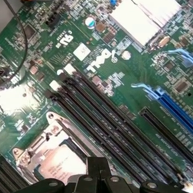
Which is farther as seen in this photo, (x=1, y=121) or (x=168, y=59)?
(x=1, y=121)

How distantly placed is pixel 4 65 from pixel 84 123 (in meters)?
0.102

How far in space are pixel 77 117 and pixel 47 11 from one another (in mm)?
106

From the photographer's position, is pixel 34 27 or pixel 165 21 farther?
pixel 34 27

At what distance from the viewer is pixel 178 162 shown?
20.5 cm

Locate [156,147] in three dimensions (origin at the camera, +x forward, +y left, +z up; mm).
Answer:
(204, -56, -48)

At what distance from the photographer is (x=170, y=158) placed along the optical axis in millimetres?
205

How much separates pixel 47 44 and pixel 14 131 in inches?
3.78

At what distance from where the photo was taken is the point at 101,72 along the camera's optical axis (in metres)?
0.206

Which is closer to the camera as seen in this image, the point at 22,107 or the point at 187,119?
the point at 187,119

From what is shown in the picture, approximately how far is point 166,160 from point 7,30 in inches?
7.85

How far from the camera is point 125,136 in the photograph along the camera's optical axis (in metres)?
0.204

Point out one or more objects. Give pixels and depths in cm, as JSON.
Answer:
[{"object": "metal-framed socket", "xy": [32, 154], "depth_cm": 21.5}, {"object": "cpu", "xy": [59, 163], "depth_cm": 20.9}, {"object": "green motherboard", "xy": [134, 108], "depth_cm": 20.5}]

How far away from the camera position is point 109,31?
0.665 ft

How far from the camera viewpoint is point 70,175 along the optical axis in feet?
0.686

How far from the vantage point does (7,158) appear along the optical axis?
0.734 ft

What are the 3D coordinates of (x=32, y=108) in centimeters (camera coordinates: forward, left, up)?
(21.6, 6.6, -1.2)

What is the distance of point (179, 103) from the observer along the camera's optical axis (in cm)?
20.0
